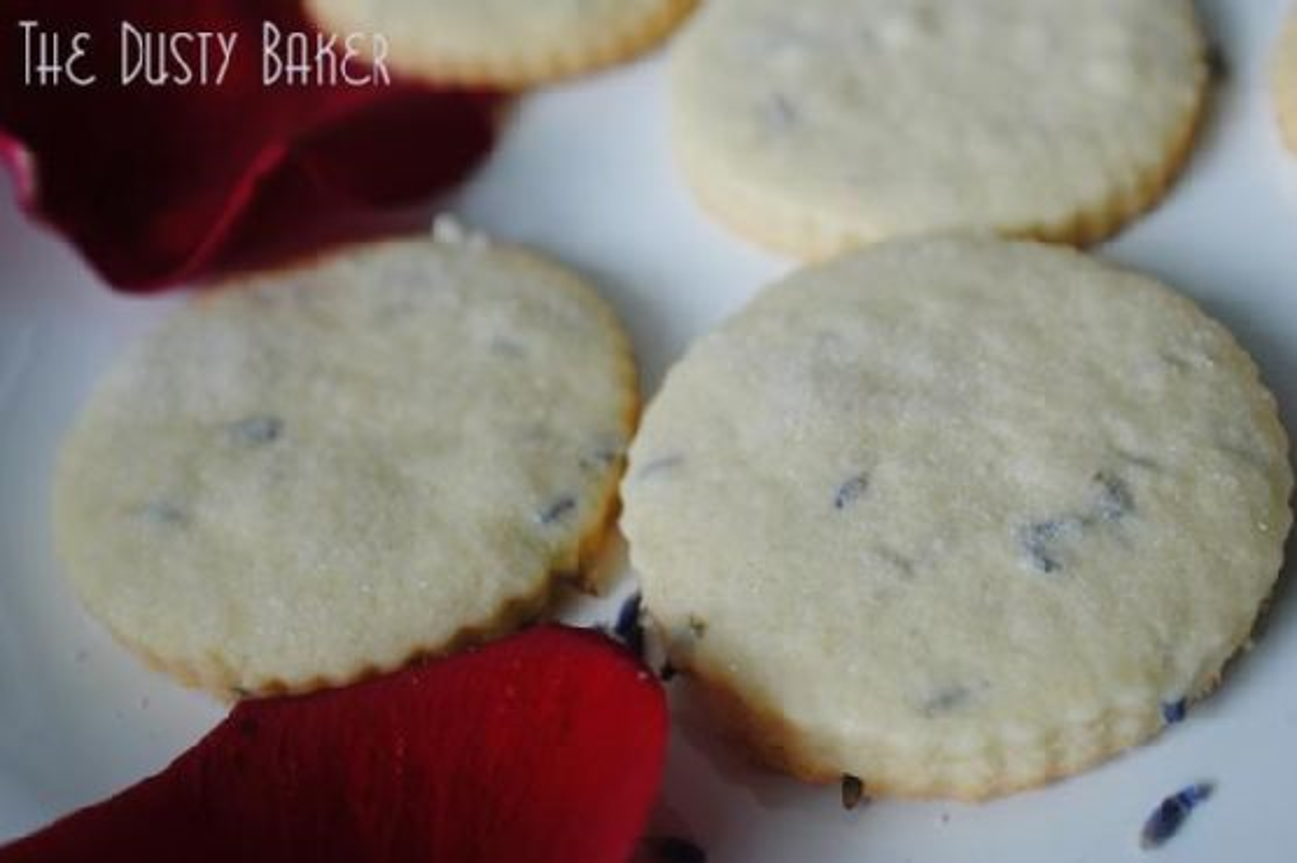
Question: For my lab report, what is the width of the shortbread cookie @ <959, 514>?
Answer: Approximately 5.4 centimeters.

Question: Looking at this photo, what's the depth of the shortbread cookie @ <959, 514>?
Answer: 22.0 centimeters, roughly.

